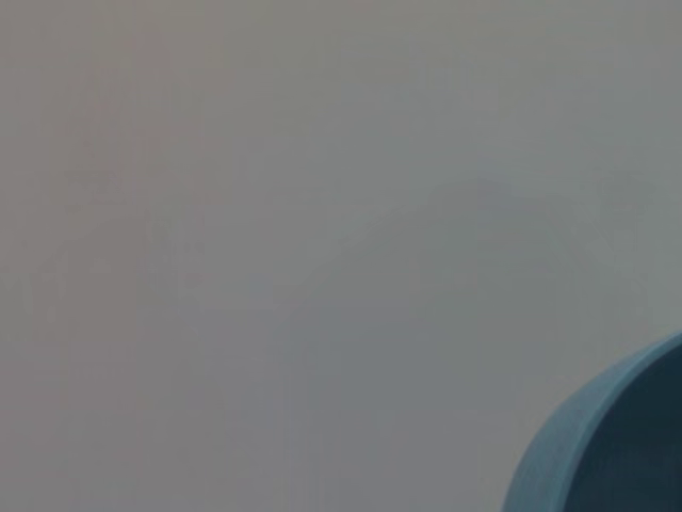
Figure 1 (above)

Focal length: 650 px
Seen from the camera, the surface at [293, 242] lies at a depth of 15.9 inches.
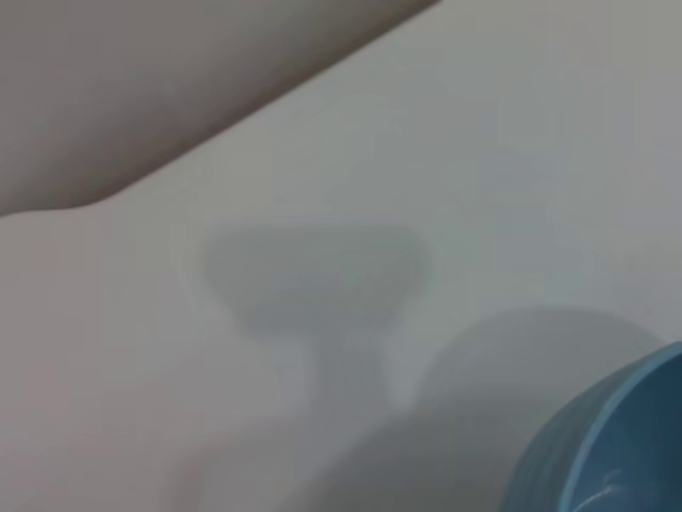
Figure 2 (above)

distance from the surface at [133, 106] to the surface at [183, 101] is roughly 1.1 inches
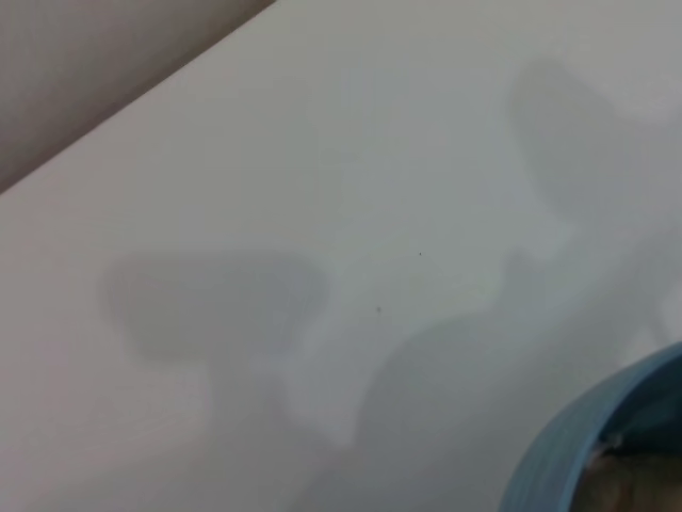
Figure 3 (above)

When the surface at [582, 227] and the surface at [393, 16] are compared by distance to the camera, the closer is the surface at [582, 227].
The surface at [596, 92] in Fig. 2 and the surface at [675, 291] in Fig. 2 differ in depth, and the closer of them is the surface at [675, 291] in Fig. 2.
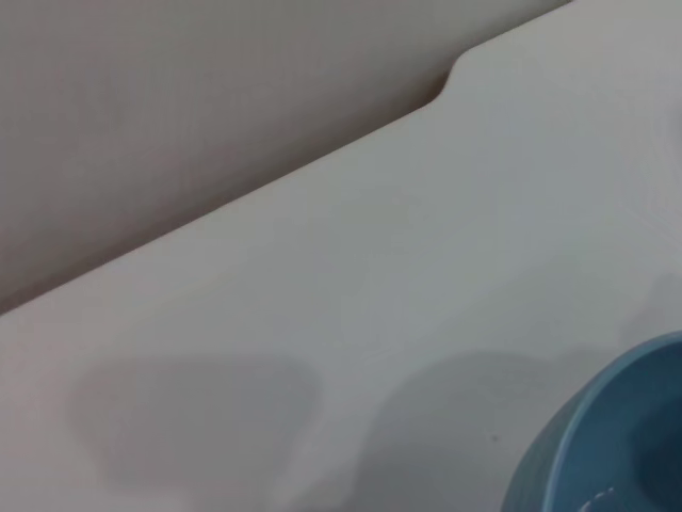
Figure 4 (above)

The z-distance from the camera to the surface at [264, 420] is 11.2 inches.
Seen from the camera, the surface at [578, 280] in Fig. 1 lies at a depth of 16.4 inches.
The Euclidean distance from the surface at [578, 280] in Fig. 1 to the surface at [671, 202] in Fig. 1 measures 3.3 inches.
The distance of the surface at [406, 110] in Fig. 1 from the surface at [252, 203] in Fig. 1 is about 4.7 inches.
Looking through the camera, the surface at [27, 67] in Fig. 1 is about 16.1 inches away.
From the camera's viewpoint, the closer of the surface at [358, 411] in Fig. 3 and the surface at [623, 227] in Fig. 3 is the surface at [358, 411] in Fig. 3.
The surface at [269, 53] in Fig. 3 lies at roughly 15.0 inches from the camera.
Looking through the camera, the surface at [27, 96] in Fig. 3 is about 13.7 inches away.
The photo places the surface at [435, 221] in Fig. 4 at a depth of 14.1 inches.
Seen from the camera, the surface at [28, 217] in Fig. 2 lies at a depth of 12.9 inches.
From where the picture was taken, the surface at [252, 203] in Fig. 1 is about 16.0 inches away.
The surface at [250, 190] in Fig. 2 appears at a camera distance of 12.9 inches.
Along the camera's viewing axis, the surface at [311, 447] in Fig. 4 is 11.0 inches out.
